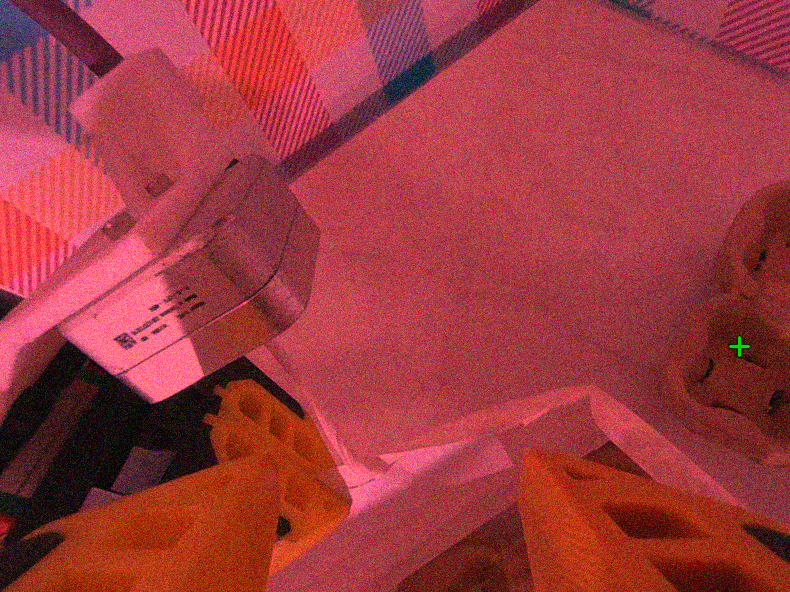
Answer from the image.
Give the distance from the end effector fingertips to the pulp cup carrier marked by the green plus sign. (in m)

about 0.387 metres

